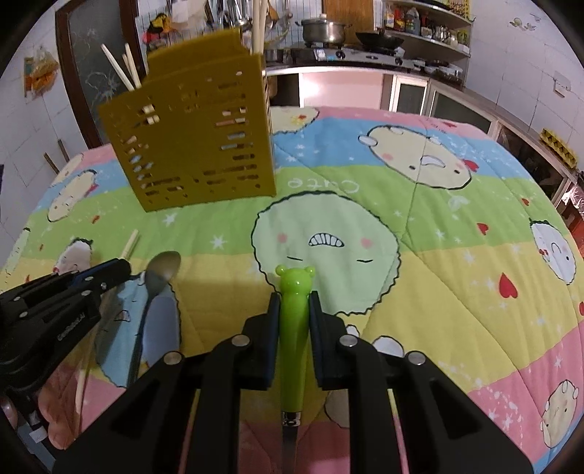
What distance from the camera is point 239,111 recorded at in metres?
0.15

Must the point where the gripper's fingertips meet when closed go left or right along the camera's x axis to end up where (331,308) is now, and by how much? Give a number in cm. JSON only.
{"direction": "right", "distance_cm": 2.4}

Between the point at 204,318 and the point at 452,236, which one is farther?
the point at 452,236

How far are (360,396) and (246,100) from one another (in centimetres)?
18.1

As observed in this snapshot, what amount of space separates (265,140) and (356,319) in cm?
15.0

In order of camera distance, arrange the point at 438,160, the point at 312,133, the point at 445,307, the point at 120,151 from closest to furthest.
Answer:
the point at 445,307 → the point at 120,151 → the point at 438,160 → the point at 312,133

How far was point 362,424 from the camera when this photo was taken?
3.9 cm

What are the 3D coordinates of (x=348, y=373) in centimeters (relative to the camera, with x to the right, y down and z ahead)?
(1.9, 4.5, 6.4)

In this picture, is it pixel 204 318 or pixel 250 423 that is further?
pixel 204 318

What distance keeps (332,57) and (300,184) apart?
107.9cm

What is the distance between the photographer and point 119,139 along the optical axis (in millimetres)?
144

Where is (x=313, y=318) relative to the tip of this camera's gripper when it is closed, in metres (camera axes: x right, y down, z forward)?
(0.008, -0.001, -0.035)

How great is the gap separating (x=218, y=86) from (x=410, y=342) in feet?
0.72

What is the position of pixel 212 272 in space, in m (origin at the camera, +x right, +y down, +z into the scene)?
(-0.059, 0.025, 0.157)

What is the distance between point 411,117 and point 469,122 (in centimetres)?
109.6

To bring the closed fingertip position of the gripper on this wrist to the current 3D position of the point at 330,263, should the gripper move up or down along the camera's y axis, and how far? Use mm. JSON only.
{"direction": "up", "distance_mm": 19}

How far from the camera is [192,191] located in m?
0.20

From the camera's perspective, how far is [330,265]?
15.5cm

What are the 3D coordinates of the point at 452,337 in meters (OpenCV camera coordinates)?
(0.106, 0.065, 0.112)

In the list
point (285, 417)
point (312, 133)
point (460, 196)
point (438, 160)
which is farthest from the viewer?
point (312, 133)

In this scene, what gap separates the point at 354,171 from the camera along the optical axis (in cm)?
22.2

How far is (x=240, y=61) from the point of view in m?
0.12

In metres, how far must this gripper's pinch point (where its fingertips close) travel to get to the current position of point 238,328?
0.04

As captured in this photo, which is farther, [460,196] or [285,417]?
[460,196]

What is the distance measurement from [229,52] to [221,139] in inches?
4.14

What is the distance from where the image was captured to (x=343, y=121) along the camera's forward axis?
298mm

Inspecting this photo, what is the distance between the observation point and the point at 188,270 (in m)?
0.16
